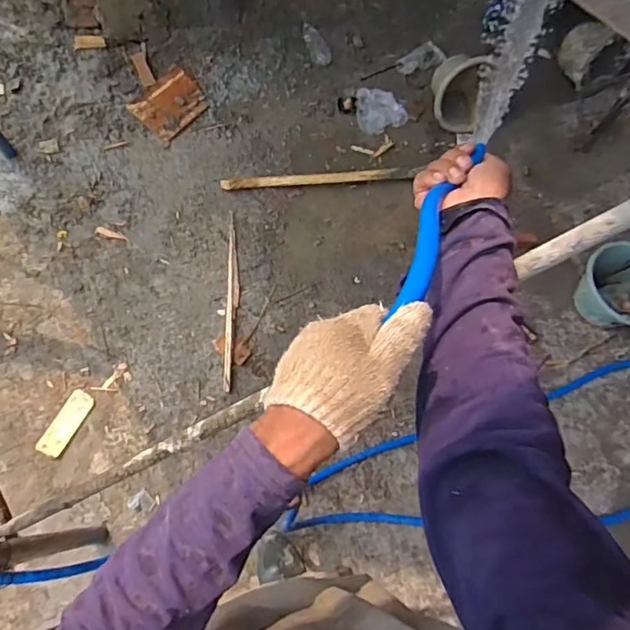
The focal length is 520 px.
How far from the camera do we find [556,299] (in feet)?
5.310

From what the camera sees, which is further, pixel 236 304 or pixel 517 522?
pixel 236 304

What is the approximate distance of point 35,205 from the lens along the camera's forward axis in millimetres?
1626

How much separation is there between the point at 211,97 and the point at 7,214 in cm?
79.9

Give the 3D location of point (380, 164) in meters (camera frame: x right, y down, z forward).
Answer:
(0.217, -0.513, 1.734)

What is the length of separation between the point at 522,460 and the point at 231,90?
5.894 ft

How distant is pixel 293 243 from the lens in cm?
164.5

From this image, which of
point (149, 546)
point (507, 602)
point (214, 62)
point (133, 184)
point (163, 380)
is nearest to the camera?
point (507, 602)

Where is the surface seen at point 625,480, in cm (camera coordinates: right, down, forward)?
(84.6, 44.6, 150.2)

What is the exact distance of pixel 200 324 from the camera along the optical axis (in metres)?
1.540

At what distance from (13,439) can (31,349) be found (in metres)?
0.252

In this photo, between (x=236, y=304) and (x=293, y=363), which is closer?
(x=293, y=363)

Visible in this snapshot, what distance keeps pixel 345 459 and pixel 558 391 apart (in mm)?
662

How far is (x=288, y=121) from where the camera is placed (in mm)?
1808

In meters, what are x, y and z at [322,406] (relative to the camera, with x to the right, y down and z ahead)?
(0.003, 0.058, 0.345)

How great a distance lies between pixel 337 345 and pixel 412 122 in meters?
1.661

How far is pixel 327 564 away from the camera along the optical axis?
4.459 ft

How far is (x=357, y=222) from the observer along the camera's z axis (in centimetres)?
165.9

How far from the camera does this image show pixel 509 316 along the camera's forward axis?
0.440 metres

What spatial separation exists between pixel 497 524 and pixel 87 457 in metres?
1.292

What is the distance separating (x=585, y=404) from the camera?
156.0 centimetres

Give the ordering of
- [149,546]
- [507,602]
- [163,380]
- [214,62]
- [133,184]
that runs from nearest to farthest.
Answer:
[507,602]
[149,546]
[163,380]
[133,184]
[214,62]

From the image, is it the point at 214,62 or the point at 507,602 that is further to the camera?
the point at 214,62
